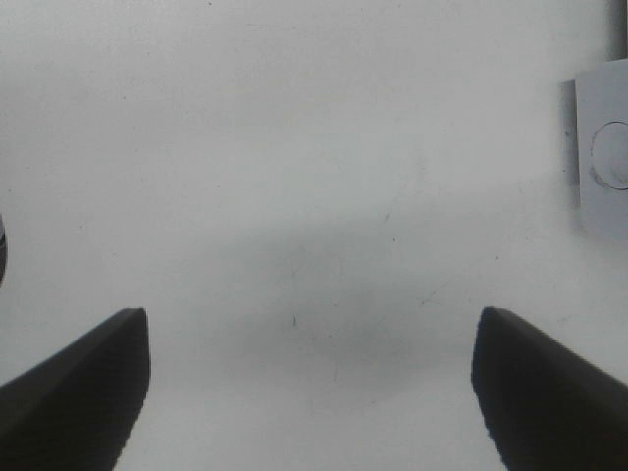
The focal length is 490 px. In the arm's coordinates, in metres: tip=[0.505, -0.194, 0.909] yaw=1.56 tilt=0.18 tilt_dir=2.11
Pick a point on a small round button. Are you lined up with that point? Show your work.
Small round button: pixel (609, 149)
Spot straight below the gripper: (263, 196)
Error right in the image ≈ 0.181 m
Error up in the image ≈ 0.030 m
Image right, in the arm's axes = (cos(yaw), sin(yaw)) = (cos(1.56), sin(1.56)) = (0.011, 1.000)
Image up, in the arm's axes = (-sin(yaw), cos(yaw)) = (-1.000, 0.011)
Move = error right * image right + error up * image up = 0.181 * (0.011, 1.000) + 0.030 * (-1.000, 0.011) = (-0.028, 0.181) m
Target = tip + move = (0.505, -0.194) + (-0.028, 0.181) = (0.477, -0.013) m
Distance to move = sqrt((-0.028)^2 + 0.181^2) = 0.183 m
Lined up (within 0.02 m)? 0.183 >= 0.02, so no
